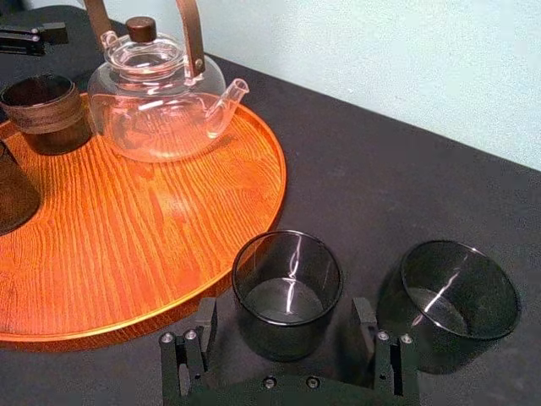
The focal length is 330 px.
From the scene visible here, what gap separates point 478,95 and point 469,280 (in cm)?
23.8

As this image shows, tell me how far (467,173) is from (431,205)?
7.0 cm

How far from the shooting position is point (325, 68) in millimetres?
445

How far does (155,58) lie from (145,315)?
22.7 centimetres

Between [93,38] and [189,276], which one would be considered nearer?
[189,276]

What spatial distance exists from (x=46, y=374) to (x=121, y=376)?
0.047 m

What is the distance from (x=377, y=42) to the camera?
38.5 centimetres

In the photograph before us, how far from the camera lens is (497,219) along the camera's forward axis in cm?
30.3

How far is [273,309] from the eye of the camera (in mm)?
239

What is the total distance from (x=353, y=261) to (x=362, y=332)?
0.114 meters

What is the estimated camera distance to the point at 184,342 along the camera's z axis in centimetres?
15.0

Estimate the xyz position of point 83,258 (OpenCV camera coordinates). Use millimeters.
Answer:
(-151, 40, 264)

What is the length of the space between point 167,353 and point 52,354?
123 millimetres

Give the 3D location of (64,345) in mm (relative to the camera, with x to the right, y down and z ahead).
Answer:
(-131, 87, 208)

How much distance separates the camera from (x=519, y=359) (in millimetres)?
217

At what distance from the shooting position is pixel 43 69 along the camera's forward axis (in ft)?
1.650

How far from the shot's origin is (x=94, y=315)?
0.230 meters

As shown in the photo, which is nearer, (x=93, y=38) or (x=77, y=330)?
(x=77, y=330)

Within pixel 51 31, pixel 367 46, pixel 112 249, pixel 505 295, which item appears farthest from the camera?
pixel 367 46

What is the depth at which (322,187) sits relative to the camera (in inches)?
12.95

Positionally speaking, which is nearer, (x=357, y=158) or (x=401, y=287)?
(x=401, y=287)

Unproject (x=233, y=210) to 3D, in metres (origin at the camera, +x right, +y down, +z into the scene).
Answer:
(-0.035, 0.002, 0.303)

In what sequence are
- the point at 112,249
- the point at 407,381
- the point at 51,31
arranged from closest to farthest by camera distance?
the point at 407,381 < the point at 112,249 < the point at 51,31
